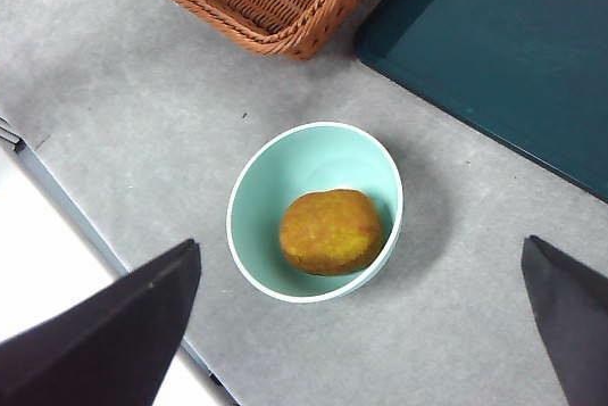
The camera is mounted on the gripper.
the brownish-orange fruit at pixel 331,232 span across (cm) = 7
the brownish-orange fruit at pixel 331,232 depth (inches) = 13
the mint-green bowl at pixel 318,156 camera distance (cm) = 38
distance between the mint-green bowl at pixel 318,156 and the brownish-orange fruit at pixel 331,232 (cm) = 7
